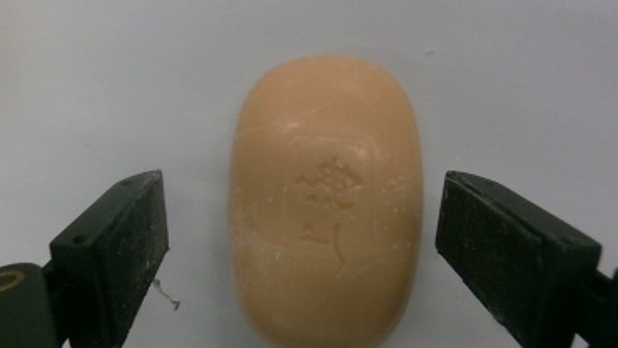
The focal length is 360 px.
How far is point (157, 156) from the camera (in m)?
0.126
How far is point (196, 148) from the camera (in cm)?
12.4
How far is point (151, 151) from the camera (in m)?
0.126
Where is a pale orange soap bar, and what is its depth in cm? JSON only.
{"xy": [326, 181], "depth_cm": 9.5}
